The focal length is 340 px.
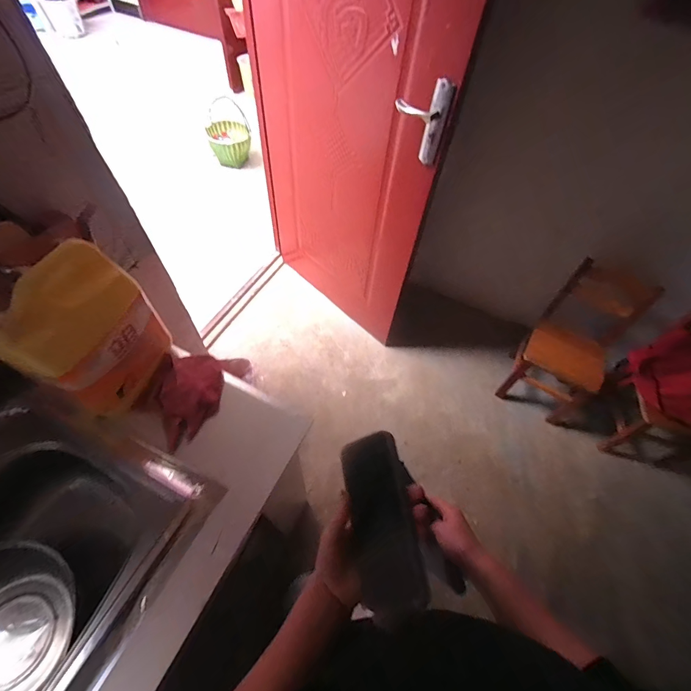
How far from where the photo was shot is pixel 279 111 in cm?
118.4

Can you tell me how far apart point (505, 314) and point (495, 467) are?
28.65 inches

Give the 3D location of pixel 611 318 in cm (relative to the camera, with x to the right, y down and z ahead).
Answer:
(100.1, -10.2, 128.2)

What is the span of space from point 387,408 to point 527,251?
885 millimetres

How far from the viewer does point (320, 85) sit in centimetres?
101.9

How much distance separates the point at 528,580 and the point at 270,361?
1268 millimetres

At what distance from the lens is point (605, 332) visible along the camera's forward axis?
140.0cm

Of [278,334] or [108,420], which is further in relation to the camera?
[278,334]

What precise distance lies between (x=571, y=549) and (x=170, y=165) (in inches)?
107.63

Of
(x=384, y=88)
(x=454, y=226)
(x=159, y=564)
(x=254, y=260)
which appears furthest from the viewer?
(x=254, y=260)

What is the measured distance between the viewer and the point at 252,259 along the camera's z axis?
2.510 metres

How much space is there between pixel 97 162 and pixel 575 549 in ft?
5.459

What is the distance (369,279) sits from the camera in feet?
4.646

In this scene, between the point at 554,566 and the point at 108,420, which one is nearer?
the point at 108,420

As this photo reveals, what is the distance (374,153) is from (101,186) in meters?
0.728

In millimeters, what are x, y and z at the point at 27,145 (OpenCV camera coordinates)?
(-524, -329, 561)

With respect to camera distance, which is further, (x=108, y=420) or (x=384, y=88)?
(x=384, y=88)

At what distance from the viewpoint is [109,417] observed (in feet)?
1.938

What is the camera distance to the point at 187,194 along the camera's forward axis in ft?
7.245

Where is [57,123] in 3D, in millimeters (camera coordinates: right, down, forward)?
(-485, -374, 574)

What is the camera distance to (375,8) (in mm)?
768

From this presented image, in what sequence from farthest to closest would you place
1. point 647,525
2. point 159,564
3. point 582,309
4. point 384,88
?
point 582,309
point 647,525
point 384,88
point 159,564

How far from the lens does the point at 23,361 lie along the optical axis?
0.465 metres
